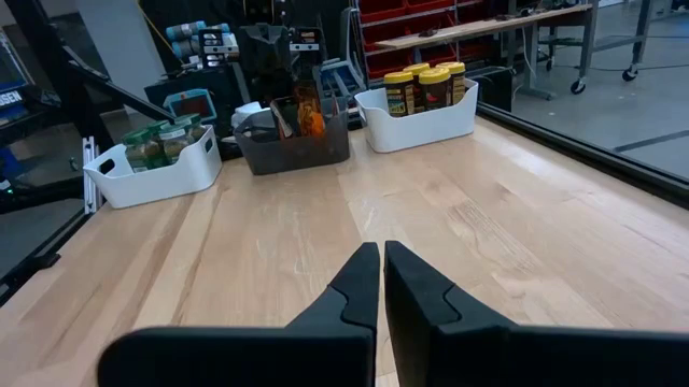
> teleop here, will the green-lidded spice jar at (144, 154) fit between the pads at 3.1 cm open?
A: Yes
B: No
B: No
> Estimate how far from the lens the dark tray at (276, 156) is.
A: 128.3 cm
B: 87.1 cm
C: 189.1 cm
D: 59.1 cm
D: 59.1 cm
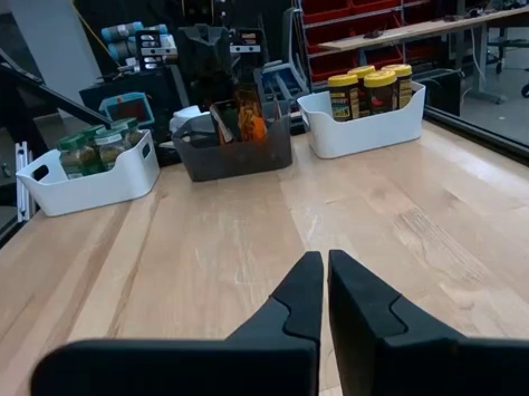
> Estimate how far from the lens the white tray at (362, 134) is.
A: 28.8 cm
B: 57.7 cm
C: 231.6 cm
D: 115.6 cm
B: 57.7 cm
